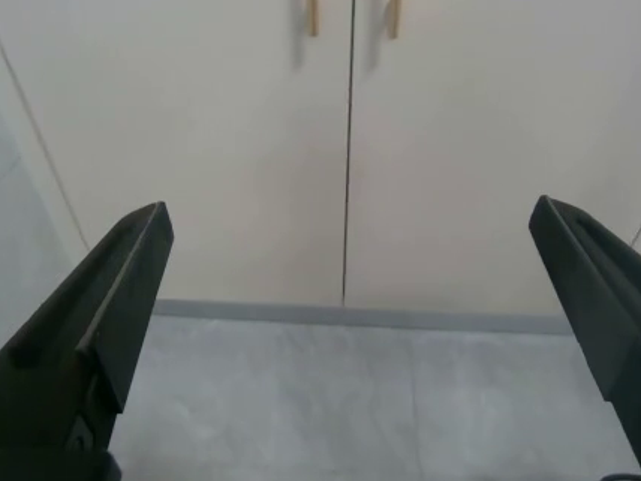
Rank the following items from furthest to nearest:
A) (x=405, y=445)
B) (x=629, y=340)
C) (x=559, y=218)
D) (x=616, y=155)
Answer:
(x=405, y=445) → (x=616, y=155) → (x=559, y=218) → (x=629, y=340)

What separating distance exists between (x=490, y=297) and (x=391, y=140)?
334 millimetres

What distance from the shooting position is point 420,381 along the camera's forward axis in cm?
82.8

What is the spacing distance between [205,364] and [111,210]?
0.323 meters

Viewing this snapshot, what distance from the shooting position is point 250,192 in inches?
25.28

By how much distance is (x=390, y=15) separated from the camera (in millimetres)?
485

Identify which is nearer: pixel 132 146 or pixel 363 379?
pixel 132 146

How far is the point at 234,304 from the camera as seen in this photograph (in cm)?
82.6

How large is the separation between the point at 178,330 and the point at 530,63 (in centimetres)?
70.1

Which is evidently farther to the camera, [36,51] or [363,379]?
[363,379]

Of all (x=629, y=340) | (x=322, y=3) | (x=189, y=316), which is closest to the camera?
(x=629, y=340)

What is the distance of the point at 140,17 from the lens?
1.626 ft

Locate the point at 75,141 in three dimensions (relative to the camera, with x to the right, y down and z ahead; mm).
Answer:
(-304, -123, 599)

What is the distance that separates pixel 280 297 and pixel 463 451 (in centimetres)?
36.3

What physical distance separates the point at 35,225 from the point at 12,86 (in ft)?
0.607

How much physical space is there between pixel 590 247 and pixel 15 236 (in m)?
0.671

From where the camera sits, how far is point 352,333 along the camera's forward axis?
0.881 meters

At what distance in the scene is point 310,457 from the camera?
729 millimetres

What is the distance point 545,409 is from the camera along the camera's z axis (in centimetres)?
78.9

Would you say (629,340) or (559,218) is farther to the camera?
(559,218)

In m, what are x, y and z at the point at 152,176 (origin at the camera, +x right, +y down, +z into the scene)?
(-0.219, -0.084, 0.630)

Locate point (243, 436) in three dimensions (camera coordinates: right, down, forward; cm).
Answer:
(-12.0, 30.3, 75.3)

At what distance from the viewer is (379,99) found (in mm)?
549
